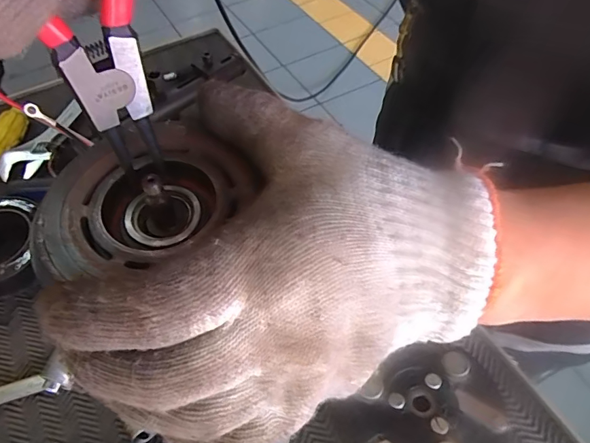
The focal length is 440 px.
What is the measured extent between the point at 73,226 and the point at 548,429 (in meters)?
0.33

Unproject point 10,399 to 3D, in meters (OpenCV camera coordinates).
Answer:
(-0.222, 0.139, 0.317)

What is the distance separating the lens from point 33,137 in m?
0.49

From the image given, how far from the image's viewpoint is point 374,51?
81.35 inches

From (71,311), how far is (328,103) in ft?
6.01

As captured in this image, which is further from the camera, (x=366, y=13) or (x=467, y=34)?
(x=366, y=13)

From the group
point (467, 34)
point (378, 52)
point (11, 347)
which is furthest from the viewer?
point (378, 52)

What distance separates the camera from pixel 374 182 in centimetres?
17.0

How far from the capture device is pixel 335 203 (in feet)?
0.52

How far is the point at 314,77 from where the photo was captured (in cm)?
199.9

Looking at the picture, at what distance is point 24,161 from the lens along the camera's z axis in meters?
0.46

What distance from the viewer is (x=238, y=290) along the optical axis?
139mm

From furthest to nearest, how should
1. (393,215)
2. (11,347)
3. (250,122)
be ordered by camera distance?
(11,347) > (250,122) > (393,215)

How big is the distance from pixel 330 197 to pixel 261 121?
5.3cm

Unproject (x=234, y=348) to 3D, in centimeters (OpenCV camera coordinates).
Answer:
(-2.1, 4.2, 14.4)

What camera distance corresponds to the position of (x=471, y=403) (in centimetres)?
30.7

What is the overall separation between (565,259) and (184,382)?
145 millimetres

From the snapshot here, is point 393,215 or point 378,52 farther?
point 378,52

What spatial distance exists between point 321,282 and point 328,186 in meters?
0.04

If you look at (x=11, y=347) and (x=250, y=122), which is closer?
(x=250, y=122)

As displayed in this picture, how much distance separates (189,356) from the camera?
0.467ft

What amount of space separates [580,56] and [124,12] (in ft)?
0.64

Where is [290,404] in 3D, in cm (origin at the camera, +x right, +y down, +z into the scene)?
(-0.2, 7.0, 16.7)
